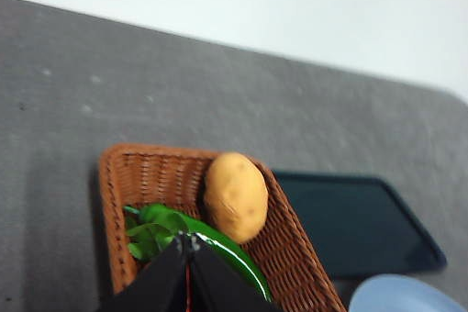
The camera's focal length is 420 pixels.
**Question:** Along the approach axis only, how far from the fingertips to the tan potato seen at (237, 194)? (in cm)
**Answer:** 26.4 cm.

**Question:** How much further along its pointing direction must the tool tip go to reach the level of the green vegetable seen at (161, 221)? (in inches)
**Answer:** 8.7 in.

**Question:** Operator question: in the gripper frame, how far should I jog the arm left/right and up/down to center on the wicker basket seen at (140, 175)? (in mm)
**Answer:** 49 mm to the left; 91 mm down.

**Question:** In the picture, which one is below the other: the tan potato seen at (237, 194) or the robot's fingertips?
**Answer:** The robot's fingertips.

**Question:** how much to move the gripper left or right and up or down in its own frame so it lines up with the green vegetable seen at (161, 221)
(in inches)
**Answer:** 1.0 in to the left; 4.2 in down.

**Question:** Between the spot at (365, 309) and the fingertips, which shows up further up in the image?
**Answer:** The fingertips.

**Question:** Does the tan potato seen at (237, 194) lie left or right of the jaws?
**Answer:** Right.

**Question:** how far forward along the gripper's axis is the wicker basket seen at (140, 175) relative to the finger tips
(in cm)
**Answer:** 29.0 cm.

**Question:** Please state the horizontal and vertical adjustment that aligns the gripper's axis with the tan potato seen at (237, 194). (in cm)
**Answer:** 4.7 cm to the right; 9.9 cm down.

